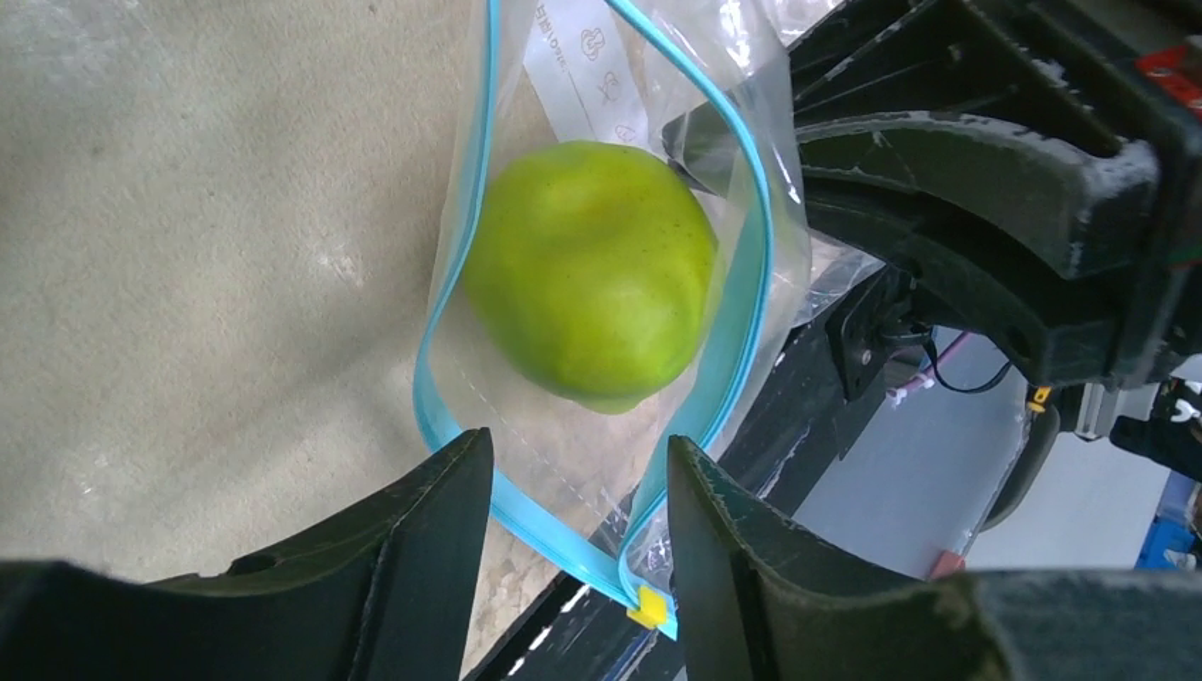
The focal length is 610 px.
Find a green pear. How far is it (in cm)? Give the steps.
Position in the image: (594, 247)
Opposite edges: (557, 394), (627, 147)
Size in pixels = √((627 - 557)² + (394 - 147)²) = 257 px
True size ≈ 6.6 cm
Depth = focal length · true size / size in pixels = 610 · 6.6 / 257 = 15.7 cm
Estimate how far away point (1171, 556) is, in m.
2.231
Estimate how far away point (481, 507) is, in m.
0.130
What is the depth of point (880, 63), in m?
0.151
